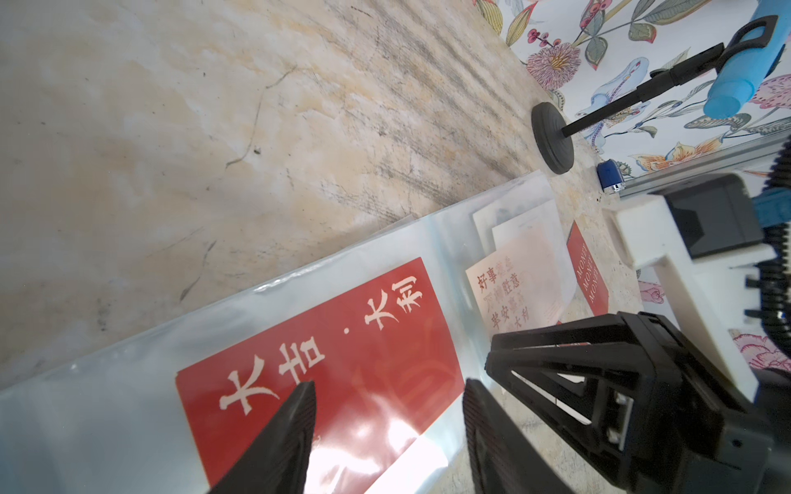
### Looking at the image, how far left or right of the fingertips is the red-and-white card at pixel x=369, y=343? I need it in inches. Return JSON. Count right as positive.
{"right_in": -0.5}

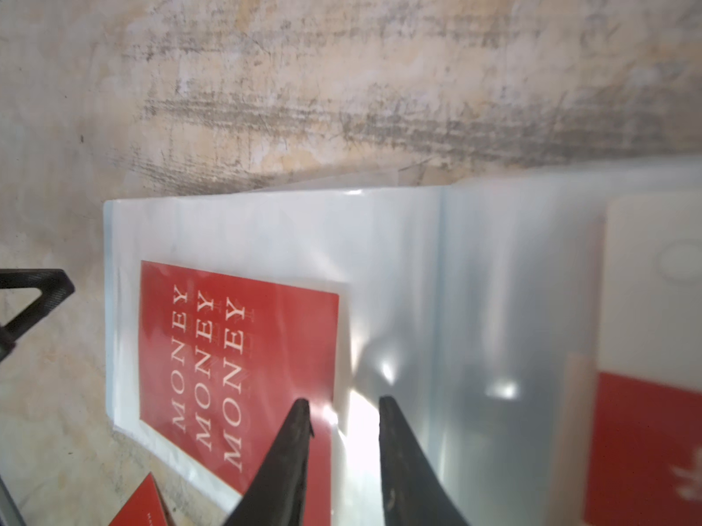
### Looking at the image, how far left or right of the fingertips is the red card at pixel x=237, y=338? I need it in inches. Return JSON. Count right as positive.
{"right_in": -2.0}

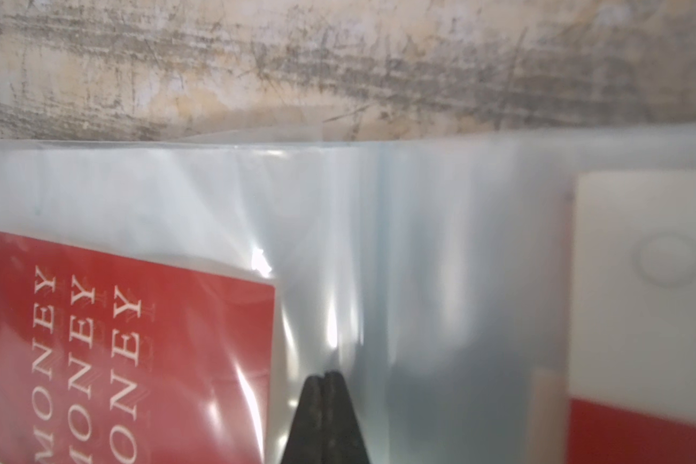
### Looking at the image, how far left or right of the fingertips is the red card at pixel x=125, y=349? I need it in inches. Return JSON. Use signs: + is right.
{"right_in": -2.5}

